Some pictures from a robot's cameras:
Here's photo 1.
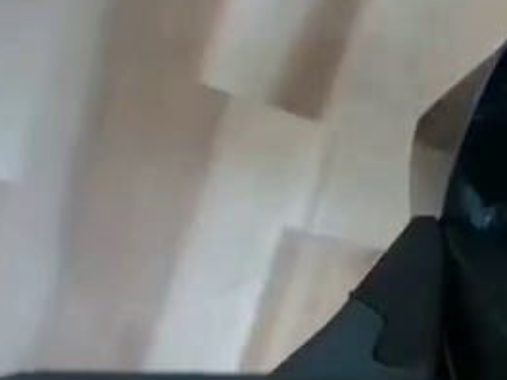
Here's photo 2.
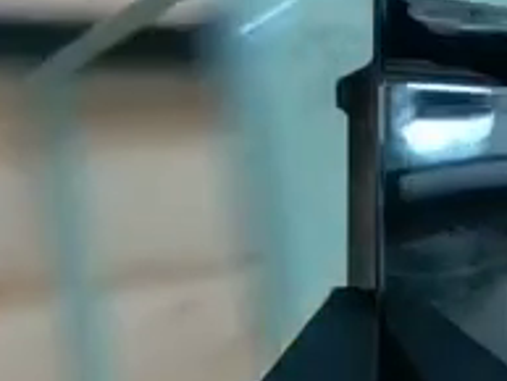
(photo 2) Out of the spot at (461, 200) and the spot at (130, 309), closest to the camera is the spot at (461, 200).
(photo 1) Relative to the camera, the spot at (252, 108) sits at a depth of 8.5 inches.
